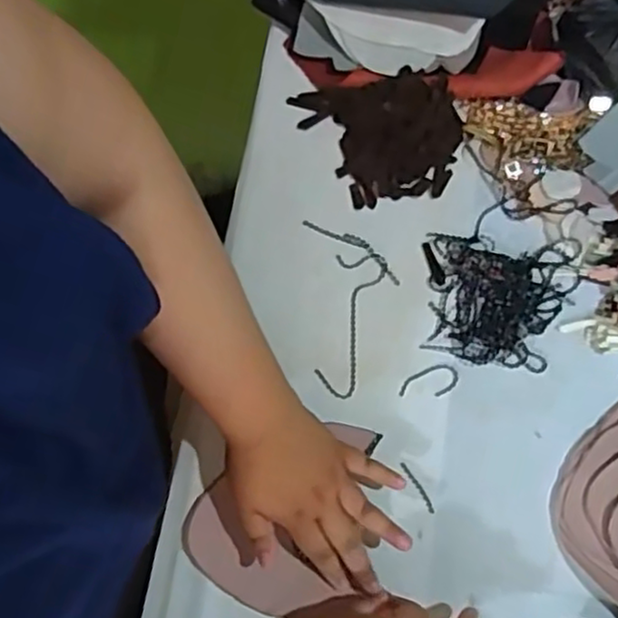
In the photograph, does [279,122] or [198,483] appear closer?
[198,483]

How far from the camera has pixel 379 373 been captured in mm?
630

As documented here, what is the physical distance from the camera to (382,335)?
64.1 centimetres

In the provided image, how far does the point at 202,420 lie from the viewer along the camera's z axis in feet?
1.988

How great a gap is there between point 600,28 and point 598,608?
53.4cm

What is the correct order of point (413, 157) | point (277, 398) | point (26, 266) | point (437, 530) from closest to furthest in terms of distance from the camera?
point (26, 266)
point (277, 398)
point (437, 530)
point (413, 157)

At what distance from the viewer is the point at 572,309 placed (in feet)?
2.166

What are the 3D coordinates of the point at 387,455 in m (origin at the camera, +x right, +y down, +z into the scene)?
(0.068, 0.129, 0.606)

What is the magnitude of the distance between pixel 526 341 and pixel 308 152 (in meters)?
0.280

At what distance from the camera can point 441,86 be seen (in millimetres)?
695

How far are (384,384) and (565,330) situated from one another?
0.181m

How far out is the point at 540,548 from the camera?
59.1 cm

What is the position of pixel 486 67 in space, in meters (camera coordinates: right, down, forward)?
(0.180, -0.244, 0.712)

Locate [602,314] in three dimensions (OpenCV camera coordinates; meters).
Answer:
(0.276, 0.006, 0.656)

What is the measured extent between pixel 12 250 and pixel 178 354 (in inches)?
8.47

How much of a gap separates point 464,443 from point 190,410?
0.246 meters

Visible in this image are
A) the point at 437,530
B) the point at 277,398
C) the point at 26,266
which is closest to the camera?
the point at 26,266

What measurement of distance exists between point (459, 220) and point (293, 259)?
16.8cm

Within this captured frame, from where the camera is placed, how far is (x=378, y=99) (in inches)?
27.23

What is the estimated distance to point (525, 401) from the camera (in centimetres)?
63.3

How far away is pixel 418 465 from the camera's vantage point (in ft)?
1.990

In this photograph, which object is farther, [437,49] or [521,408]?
[437,49]
